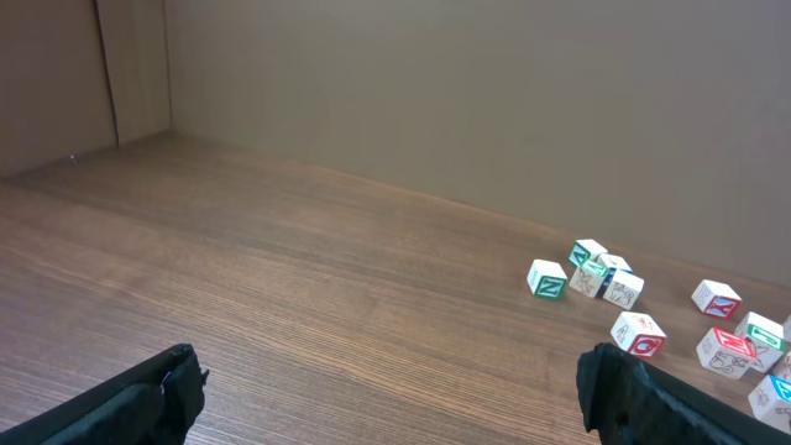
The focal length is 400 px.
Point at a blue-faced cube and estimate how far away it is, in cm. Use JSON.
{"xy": [548, 278], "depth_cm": 43.3}
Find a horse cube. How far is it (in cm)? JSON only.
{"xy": [726, 352], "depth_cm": 37.3}
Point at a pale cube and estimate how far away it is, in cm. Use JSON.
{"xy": [757, 328], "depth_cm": 41.1}
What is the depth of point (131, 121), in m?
0.62
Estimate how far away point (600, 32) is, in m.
0.49
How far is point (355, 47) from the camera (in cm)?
56.7
